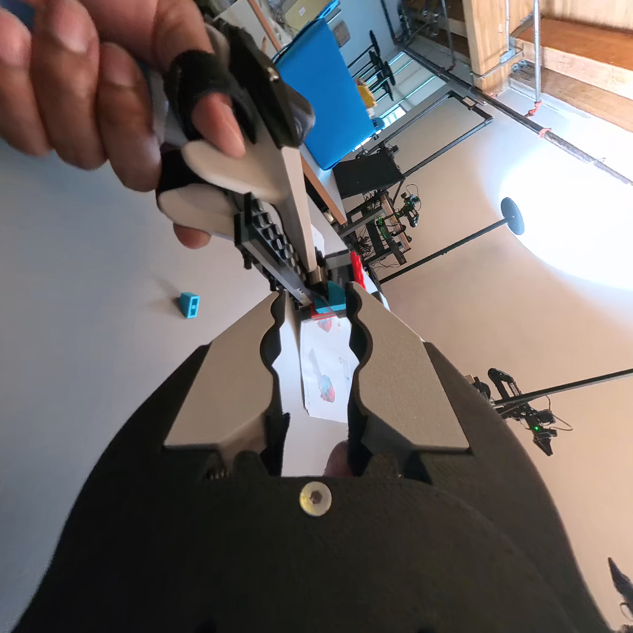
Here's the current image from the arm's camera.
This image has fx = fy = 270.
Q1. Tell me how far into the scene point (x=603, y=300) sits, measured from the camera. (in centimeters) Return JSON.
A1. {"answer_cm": 217.0}

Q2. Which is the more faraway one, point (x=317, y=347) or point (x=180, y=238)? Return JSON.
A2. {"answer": "point (x=317, y=347)"}

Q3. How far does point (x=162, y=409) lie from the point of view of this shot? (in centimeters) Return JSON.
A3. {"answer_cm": 7.0}

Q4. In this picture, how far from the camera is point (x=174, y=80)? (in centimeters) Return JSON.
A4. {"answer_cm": 11.2}

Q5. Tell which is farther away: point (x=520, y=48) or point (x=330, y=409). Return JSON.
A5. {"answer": "point (x=520, y=48)"}

